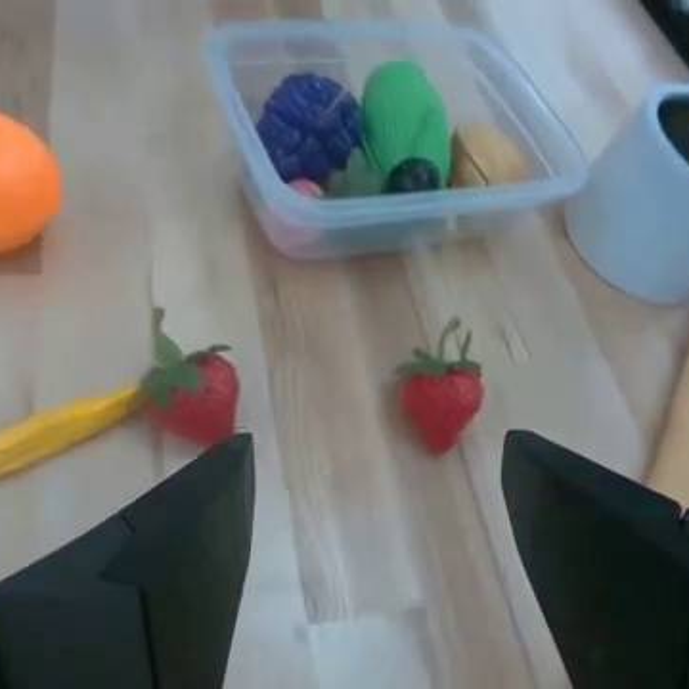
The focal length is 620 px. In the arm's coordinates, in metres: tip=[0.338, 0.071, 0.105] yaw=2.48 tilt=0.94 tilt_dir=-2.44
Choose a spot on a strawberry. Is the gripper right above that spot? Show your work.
Strawberry: at (190, 385)
Where the gripper would land: (253, 587)
Error right in the picture ≈ -0.030 m
Error up in the picture ≈ 0.059 m
Picture right, in the arm's axes = (cos(yaw), sin(yaw)) = (cos(2.48), sin(2.48)) = (-0.789, 0.614)
Picture up, in the arm's axes = (-sin(yaw), cos(yaw)) = (-0.614, -0.789)
Move = error right × picture right + error up × picture up = -0.030 × (-0.789, 0.614) + 0.059 × (-0.614, -0.789) = (-0.013, -0.065) m
New position = tip + move = (0.338, 0.071) + (-0.013, -0.065) = (0.325, 0.006) m
Distance to move = √((-0.013)² + (-0.065)²) = 0.066 m
Lined up (within 0.02 m)? 0.066 ≥ 0.02, so no
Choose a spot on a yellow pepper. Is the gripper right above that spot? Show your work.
Yellow pepper: at (66, 423)
Where the gripper would land: (253, 587)
Error right in the picture ≈ -0.070 m
Error up in the picture ≈ 0.048 m
Picture right, in the arm's axes = (cos(yaw), sin(yaw)) = (cos(2.48), sin(2.48)) = (-0.789, 0.614)
Picture up, in the arm's axes = (-sin(yaw), cos(yaw)) = (-0.614, -0.789)
Move = error right × picture right + error up × picture up = -0.070 × (-0.789, 0.614) + 0.048 × (-0.614, -0.789) = (0.026, -0.081) m
New position = tip + move = (0.338, 0.071) + (0.026, -0.081) = (0.364, -0.010) m
Distance to move = √(0.026² + (-0.081)²) = 0.085 m
Lined up (within 0.02 m)? 0.085 ≥ 0.02, so no
